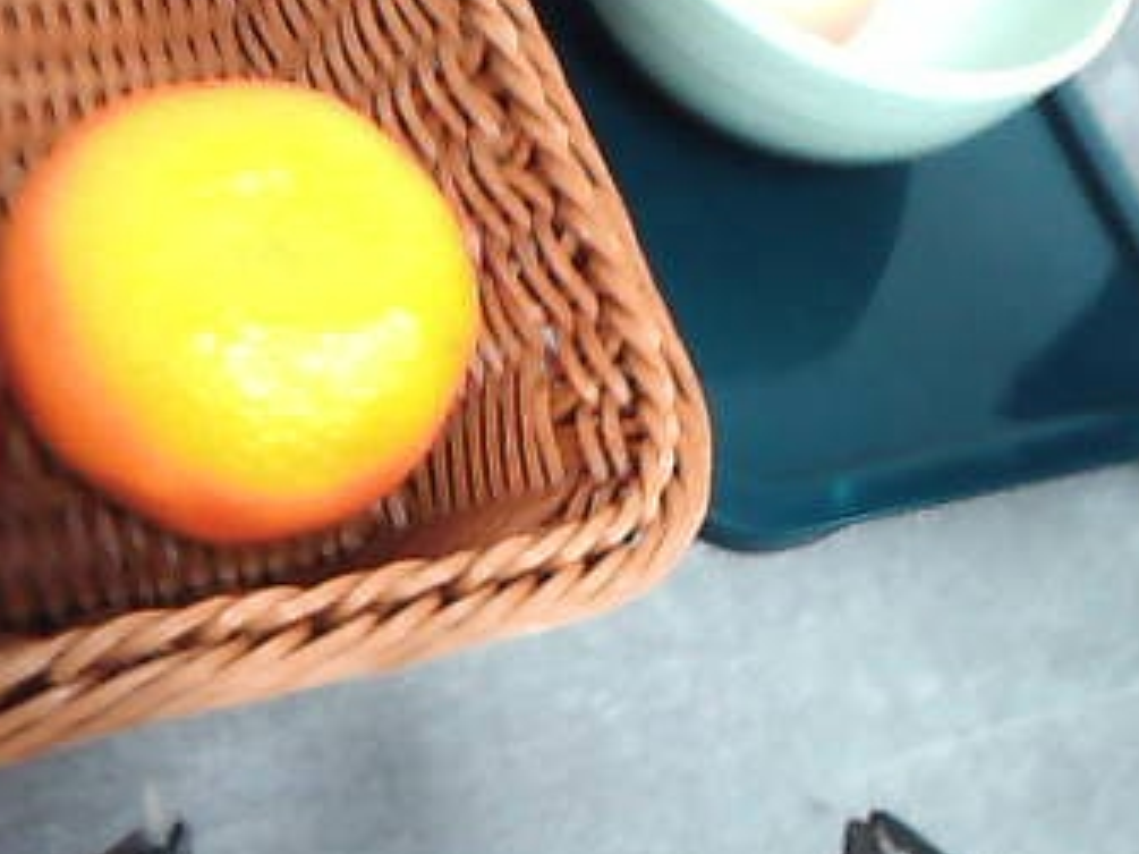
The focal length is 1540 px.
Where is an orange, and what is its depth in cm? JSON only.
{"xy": [232, 277], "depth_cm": 22.9}
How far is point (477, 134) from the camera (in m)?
0.280
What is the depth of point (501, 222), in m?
0.278
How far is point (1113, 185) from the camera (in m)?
0.404
